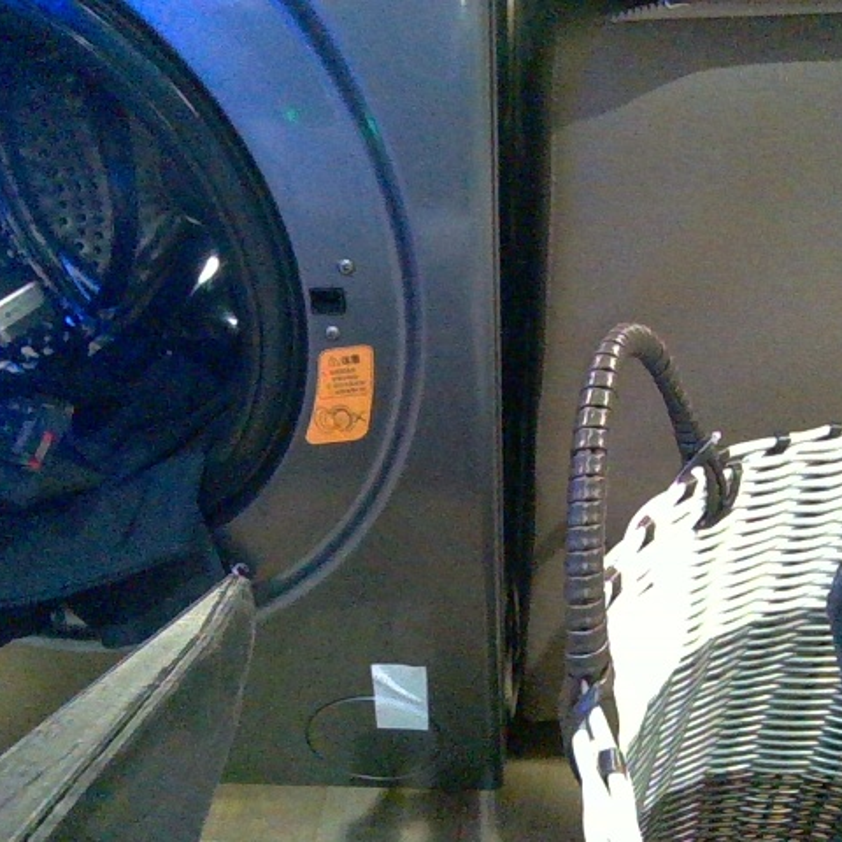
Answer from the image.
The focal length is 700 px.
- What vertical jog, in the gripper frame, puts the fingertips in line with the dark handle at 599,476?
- It's 4.2cm down in the gripper's frame.
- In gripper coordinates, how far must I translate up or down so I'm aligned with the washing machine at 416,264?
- Shift 3.4cm down.
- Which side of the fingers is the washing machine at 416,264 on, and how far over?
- Something like 3.4cm left.
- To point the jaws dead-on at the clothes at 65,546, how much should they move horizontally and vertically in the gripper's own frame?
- You'd move 25.5cm left and 20.5cm down.
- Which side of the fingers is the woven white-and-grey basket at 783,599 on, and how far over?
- Something like 16.2cm right.
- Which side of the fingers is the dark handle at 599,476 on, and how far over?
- Something like 2.9cm right.
